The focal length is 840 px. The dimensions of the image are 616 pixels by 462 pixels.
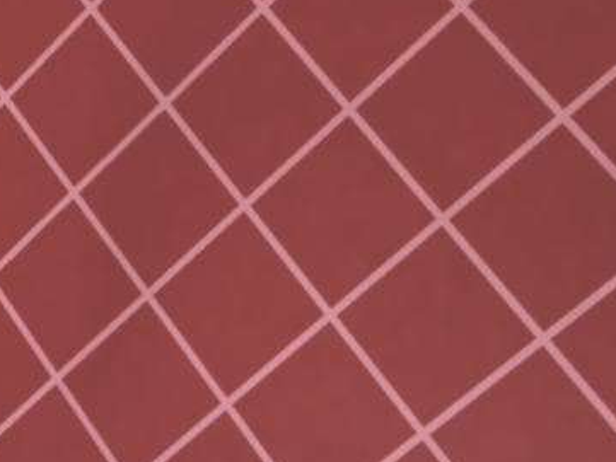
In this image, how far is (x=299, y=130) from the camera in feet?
0.465

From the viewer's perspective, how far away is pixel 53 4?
0.159 meters

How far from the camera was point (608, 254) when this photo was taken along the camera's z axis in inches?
4.89

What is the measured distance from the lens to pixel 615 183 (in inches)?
4.91

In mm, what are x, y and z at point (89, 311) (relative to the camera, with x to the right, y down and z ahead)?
(-39, 15, 153)

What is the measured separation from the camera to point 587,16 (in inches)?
5.02

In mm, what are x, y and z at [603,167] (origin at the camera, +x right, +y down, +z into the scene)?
(44, -9, 125)

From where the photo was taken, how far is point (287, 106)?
0.143 metres

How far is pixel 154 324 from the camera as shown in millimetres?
148

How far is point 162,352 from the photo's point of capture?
148 mm

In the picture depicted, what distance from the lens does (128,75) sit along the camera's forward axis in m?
0.153
